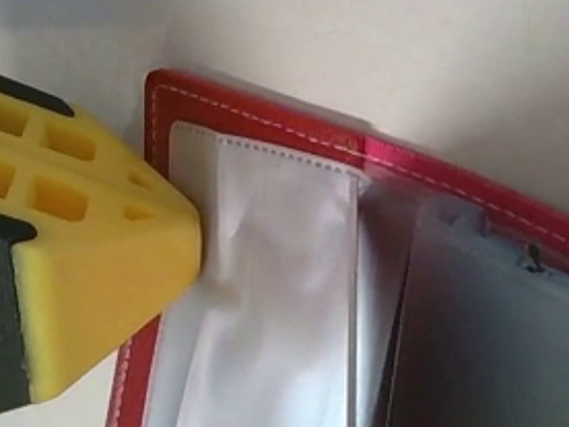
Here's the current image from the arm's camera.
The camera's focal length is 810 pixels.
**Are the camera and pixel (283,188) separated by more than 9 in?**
no

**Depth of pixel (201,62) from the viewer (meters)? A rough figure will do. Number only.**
0.15

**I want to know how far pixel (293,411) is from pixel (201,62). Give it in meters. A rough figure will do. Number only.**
0.07

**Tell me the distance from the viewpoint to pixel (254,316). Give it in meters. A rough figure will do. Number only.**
0.15

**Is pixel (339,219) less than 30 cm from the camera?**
yes

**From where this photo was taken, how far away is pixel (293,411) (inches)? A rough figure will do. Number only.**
6

